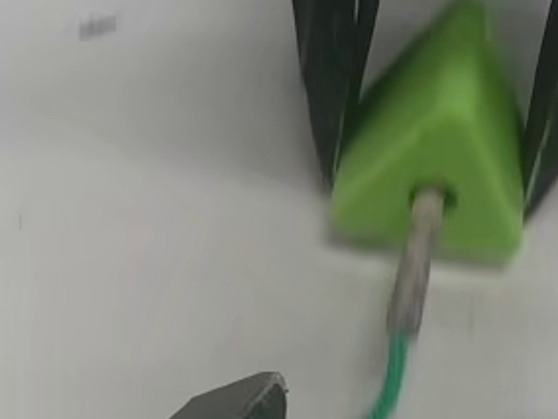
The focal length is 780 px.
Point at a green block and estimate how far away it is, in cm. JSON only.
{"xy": [439, 122], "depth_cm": 10.8}
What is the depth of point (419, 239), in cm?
11.3
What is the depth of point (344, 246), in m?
0.124
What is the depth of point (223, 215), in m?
0.126
